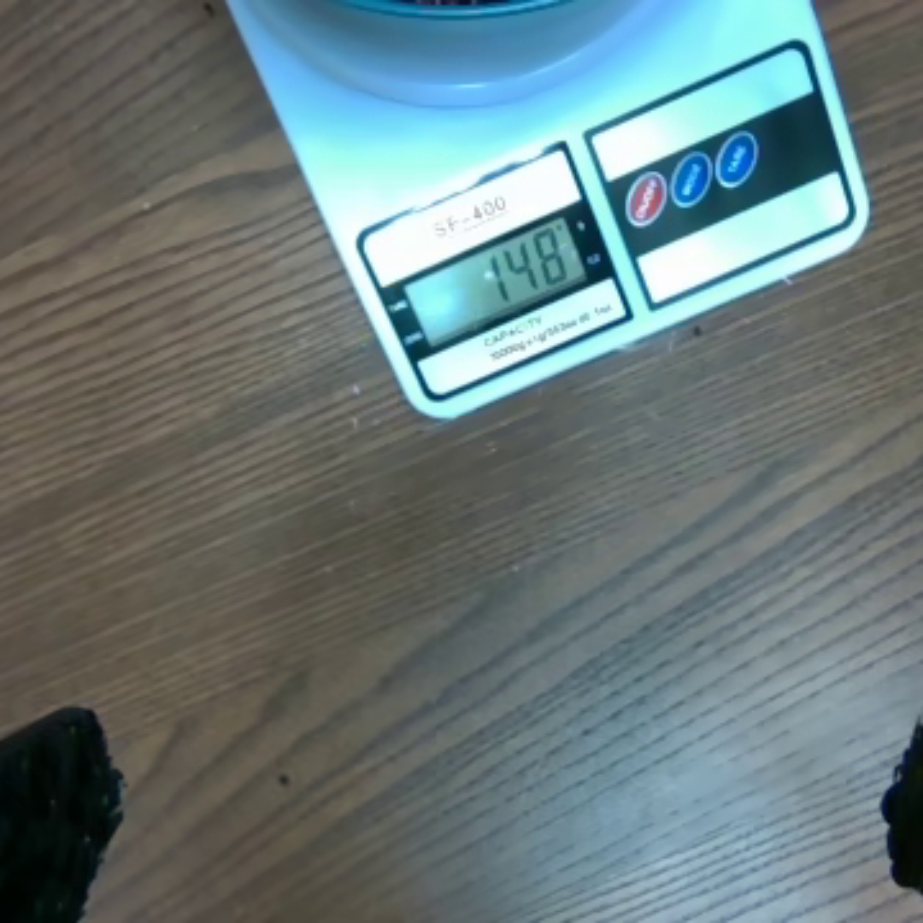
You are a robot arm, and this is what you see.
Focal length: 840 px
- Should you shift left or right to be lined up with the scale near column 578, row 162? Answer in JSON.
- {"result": "right"}
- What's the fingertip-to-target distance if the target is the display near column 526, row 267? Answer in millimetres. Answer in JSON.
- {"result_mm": 182}
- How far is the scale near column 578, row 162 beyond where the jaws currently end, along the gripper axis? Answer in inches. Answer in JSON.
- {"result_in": 7.4}
